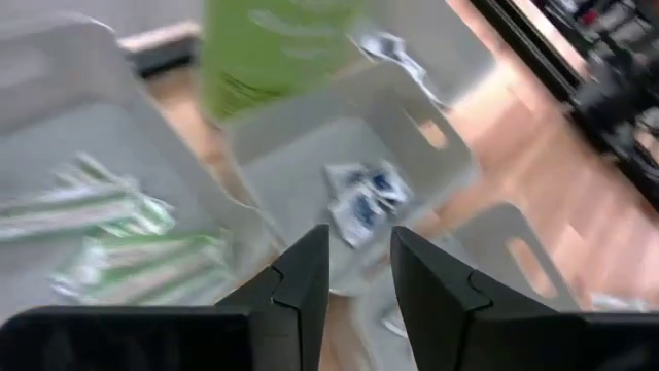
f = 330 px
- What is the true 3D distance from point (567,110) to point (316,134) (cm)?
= 46.3
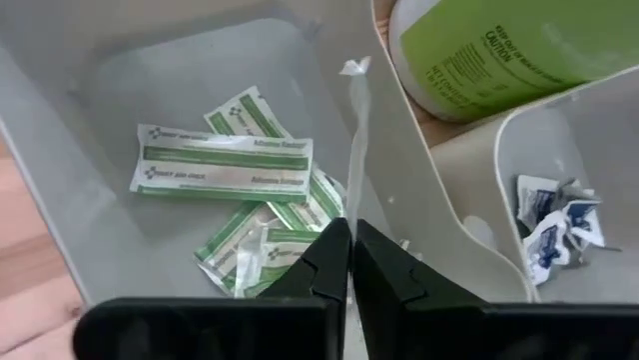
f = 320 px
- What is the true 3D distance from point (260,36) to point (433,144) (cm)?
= 13.1
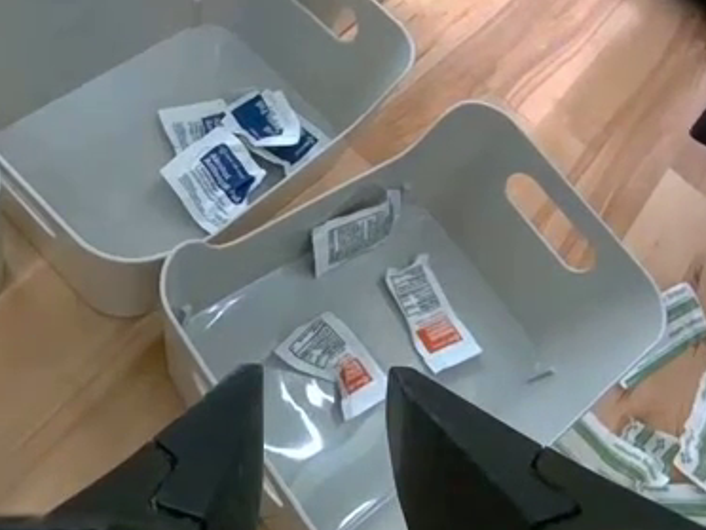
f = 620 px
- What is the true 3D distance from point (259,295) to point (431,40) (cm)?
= 23.8
